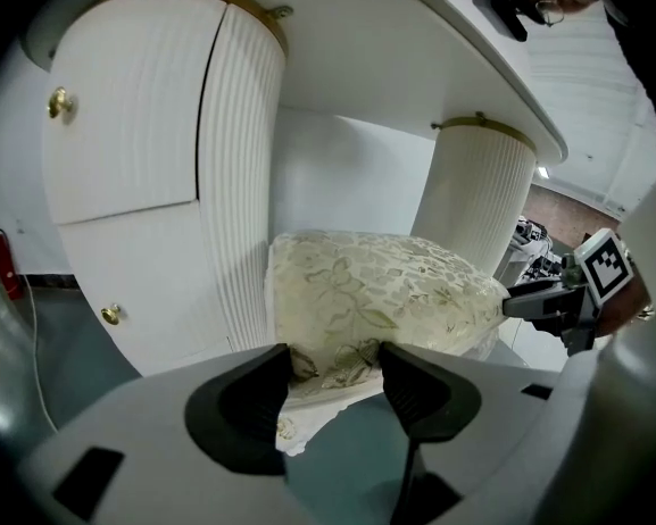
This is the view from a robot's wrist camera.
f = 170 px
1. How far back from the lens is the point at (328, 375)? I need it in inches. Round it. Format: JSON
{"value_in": 3}
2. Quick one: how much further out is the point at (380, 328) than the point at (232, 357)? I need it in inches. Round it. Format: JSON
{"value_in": 1}
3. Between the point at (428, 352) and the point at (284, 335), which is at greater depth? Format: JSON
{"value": "point at (284, 335)"}
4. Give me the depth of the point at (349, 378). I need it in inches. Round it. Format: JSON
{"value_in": 4}
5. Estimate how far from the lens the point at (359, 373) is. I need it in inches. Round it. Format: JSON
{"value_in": 4}
